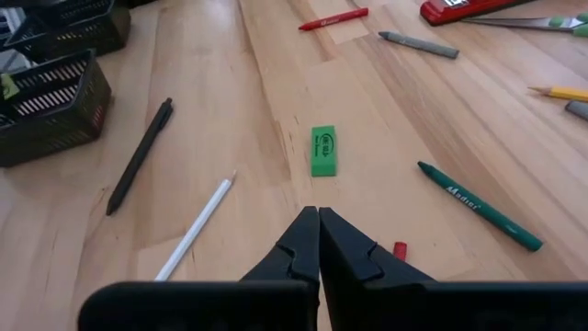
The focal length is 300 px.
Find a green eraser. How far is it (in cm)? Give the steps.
Location: (323, 154)
Edge pixels: (311, 151), (336, 151)
Span in pixels = 336 − 311 = 25 px
Physical span ≈ 2.1 cm
Distance from the camera = focal length × physical span / span in pixels = 300 × 2.1 / 25 = 25.2 cm
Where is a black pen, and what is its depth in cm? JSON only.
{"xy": [166, 109], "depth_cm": 32.6}
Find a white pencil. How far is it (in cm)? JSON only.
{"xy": [190, 235], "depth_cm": 22.8}
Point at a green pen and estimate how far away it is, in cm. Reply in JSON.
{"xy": [464, 196], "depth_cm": 20.2}
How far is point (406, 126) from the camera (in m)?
0.25
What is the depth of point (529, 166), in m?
0.21
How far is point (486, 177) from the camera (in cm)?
21.2
